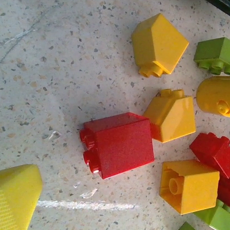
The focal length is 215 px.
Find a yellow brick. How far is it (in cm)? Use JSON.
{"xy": [190, 187], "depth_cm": 16.8}
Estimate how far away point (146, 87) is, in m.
0.18
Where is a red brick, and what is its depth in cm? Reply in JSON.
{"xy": [119, 144], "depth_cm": 13.7}
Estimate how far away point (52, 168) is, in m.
0.15
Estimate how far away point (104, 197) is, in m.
0.17
